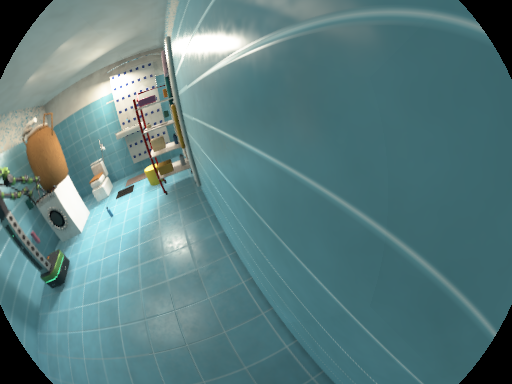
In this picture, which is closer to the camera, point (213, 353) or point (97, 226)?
point (213, 353)

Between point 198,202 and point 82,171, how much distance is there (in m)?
3.375

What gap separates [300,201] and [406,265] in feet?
0.658

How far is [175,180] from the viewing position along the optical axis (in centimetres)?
263.8

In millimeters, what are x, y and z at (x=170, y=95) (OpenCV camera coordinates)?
(-1114, -1257, 1749)

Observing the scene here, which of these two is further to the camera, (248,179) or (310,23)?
(248,179)

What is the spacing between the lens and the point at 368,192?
0.518 ft

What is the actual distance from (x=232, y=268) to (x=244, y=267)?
0.100 meters

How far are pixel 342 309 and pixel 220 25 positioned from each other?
718 mm

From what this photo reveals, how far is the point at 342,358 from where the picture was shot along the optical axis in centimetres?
30.8

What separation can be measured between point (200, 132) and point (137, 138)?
3.014 meters

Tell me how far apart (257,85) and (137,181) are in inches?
137.59

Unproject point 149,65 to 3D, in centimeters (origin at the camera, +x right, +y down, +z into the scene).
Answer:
(-212.5, -252.4, 220.5)

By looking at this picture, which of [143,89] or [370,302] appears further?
[143,89]

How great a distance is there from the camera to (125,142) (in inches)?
110.37

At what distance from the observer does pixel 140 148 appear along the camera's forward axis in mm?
2975

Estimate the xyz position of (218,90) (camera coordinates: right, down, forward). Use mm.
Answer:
(-113, -307, 437)

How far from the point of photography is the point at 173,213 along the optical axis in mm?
1930

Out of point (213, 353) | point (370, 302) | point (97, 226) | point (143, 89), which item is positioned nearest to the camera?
point (370, 302)

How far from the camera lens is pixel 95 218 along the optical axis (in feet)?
6.391

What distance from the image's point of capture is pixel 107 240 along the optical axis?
5.105 ft

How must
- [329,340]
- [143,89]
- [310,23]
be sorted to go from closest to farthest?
[310,23] → [329,340] → [143,89]

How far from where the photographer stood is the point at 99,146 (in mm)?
2469
